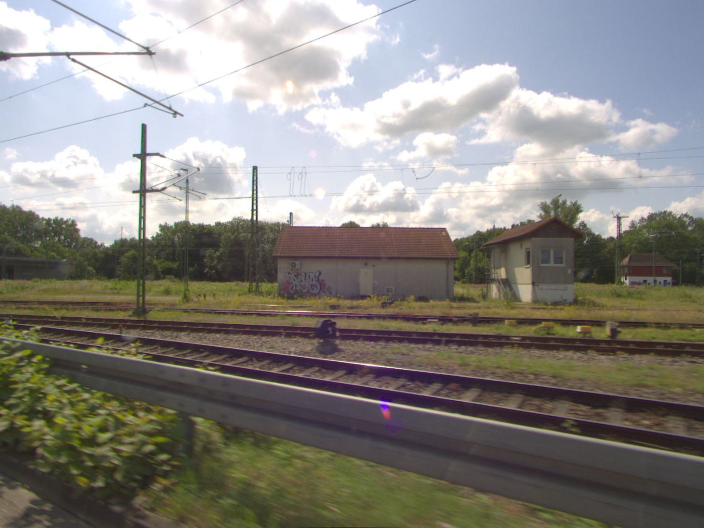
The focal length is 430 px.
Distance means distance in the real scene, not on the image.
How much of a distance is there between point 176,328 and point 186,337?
1636mm

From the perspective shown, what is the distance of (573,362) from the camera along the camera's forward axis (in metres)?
8.88

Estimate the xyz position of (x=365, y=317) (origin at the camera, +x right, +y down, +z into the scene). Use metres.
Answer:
(0.64, 2.34, 19.74)

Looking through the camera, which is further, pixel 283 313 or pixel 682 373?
pixel 283 313

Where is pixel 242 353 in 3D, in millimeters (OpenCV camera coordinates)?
(-2481, 1951, 9686)

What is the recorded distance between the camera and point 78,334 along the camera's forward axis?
42.1 feet

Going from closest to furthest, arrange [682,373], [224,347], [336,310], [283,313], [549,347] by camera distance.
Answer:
[682,373] → [224,347] → [549,347] → [283,313] → [336,310]

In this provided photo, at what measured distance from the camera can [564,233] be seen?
3210 cm

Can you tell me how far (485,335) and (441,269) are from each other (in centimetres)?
2482

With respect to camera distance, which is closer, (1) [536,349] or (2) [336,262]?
(1) [536,349]

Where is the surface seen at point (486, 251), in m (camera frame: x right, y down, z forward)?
(11.88, -1.11, 38.38)

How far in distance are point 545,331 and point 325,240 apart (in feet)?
88.4

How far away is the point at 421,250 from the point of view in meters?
37.9

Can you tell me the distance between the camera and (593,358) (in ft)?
33.2

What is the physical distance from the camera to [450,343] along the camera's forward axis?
11.6 meters

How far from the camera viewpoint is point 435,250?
38016 mm

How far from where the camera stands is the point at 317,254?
3680 centimetres

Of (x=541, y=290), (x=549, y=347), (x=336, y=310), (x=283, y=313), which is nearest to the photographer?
(x=549, y=347)

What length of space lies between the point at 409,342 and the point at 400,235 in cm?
2922

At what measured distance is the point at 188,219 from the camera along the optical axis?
4523 centimetres

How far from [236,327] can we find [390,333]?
221 inches

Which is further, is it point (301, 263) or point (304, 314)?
point (301, 263)

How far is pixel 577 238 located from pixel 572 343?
22815 mm
